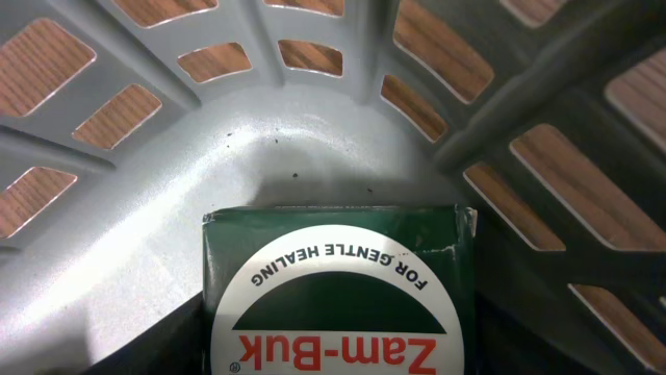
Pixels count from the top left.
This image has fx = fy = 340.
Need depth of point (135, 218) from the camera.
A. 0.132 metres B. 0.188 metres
A
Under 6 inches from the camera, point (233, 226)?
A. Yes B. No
A
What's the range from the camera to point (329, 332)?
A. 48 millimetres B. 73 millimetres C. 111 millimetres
B
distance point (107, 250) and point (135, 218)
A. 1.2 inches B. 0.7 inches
B
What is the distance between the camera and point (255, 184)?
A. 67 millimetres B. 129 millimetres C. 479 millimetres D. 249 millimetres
B
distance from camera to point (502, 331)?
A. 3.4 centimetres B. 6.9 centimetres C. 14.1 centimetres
B
